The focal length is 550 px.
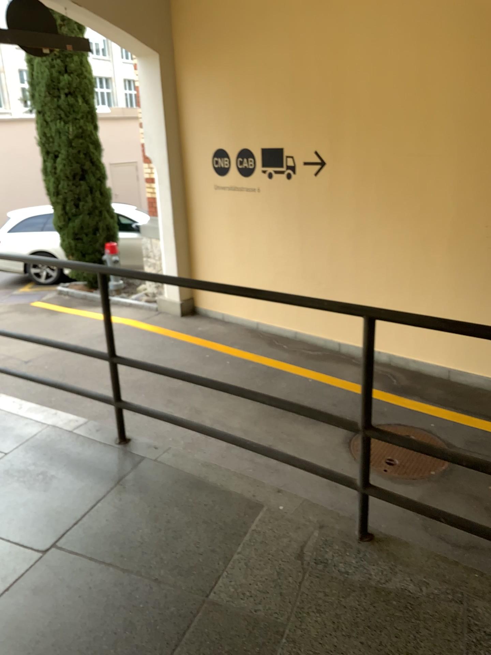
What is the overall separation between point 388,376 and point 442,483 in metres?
1.24

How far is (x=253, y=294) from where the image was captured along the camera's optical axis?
88.2 inches

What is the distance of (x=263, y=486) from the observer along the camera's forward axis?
248cm

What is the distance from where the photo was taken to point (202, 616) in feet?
5.91

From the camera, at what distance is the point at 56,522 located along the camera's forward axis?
2.27 meters

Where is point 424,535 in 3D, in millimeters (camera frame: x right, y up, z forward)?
(1049, -1249, 3199)

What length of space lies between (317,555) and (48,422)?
1.74 meters

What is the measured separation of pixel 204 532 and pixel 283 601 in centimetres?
45

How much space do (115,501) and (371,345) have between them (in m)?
1.33

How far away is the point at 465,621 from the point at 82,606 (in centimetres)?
126

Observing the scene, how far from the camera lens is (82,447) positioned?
2.81m

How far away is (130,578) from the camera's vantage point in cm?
197

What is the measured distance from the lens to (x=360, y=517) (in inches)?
81.8

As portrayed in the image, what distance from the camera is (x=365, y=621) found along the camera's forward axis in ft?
5.79

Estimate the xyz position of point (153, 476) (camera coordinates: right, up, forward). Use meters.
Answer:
(-0.42, -0.72, 2.54)

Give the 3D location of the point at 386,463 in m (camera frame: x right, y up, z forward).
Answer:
(1.04, -1.04, 4.01)

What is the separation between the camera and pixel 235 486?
246 centimetres
